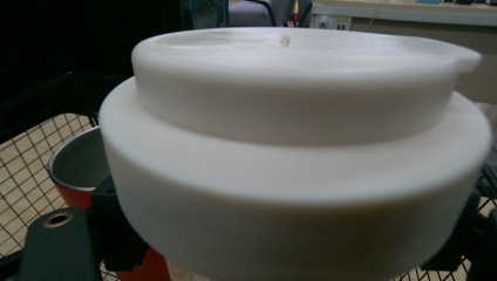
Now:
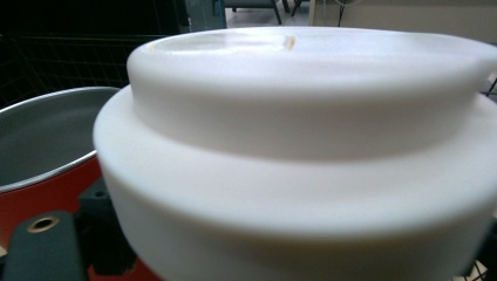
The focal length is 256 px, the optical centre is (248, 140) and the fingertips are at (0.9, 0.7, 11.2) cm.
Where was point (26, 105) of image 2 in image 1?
[86, 135]
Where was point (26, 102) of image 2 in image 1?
[86, 132]
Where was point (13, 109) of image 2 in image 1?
[78, 138]
